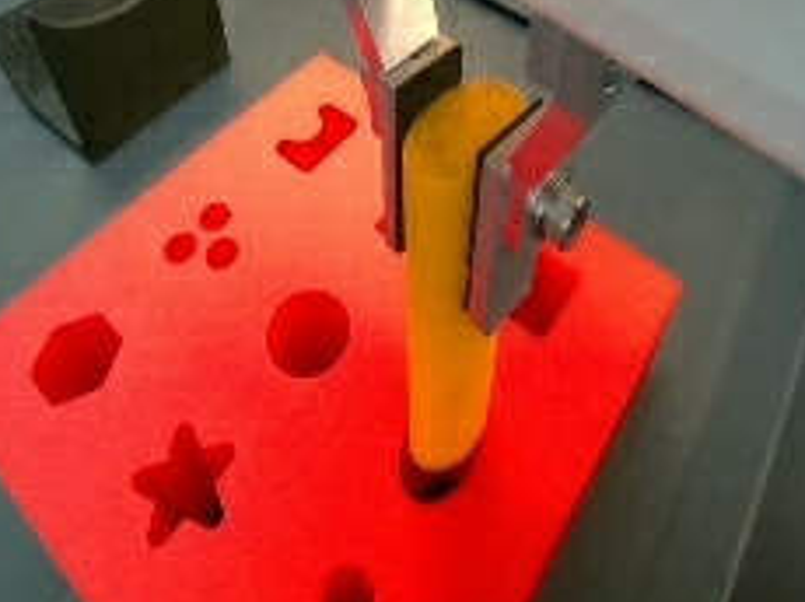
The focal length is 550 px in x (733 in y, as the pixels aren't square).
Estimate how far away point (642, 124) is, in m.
0.38
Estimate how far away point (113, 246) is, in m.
0.25
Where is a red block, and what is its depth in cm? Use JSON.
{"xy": [229, 505], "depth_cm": 19.5}
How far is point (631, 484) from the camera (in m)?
0.25
